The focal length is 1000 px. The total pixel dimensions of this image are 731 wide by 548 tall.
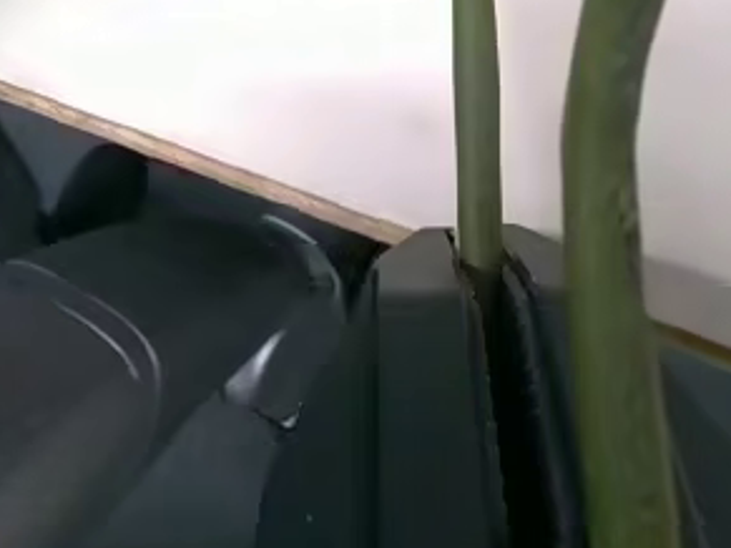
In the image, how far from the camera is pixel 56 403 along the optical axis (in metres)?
0.317

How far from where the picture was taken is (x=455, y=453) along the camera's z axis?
0.064m

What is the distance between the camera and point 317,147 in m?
0.127

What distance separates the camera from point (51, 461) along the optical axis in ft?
1.011

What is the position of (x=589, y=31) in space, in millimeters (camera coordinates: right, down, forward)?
(14, -15, 59)

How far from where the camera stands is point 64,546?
319 millimetres

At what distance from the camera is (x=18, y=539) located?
0.293 m

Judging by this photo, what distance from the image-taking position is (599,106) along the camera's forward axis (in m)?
0.060

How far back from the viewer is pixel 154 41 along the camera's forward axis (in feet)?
0.433

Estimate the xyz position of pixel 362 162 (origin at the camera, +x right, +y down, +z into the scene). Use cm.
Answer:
(0.0, -1.4, 12.5)

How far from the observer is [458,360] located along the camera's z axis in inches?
2.78
